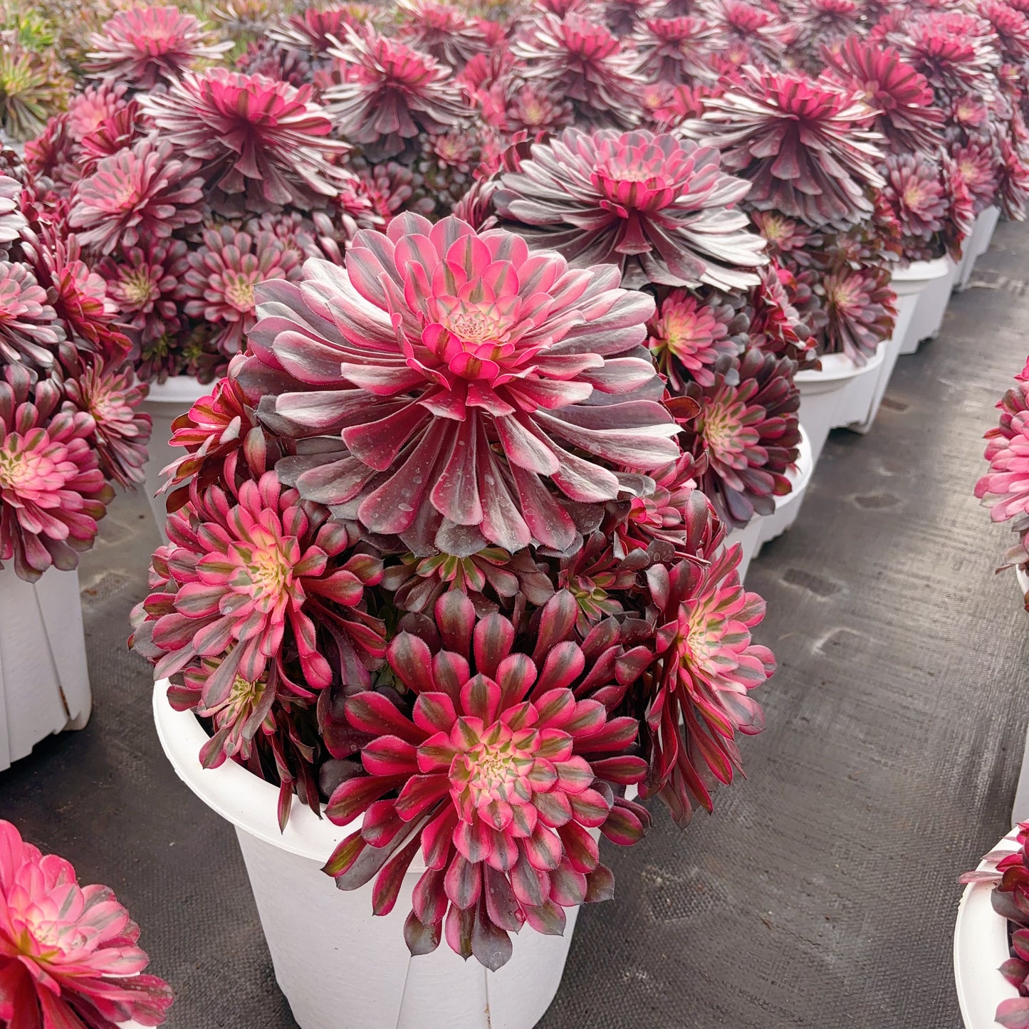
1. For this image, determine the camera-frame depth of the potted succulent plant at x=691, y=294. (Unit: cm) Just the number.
88.3
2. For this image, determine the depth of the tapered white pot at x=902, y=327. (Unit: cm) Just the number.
145.8
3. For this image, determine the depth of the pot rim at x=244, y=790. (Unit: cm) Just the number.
66.3
